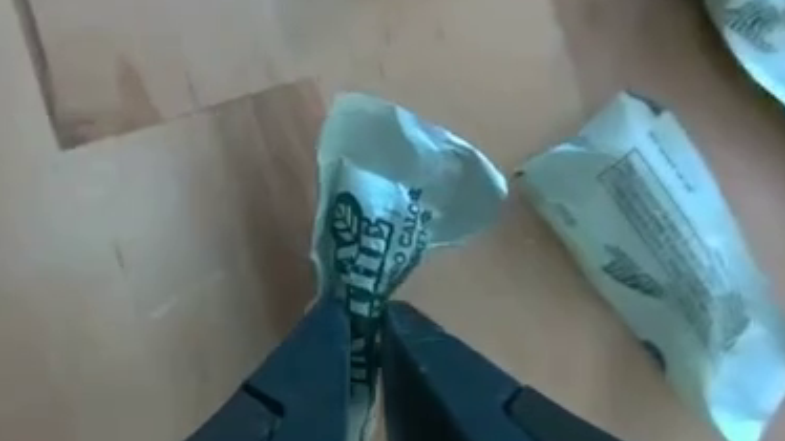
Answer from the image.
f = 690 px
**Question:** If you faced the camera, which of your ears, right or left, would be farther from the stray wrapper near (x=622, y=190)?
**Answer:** Right.

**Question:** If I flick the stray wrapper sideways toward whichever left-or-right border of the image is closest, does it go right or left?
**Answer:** Right.

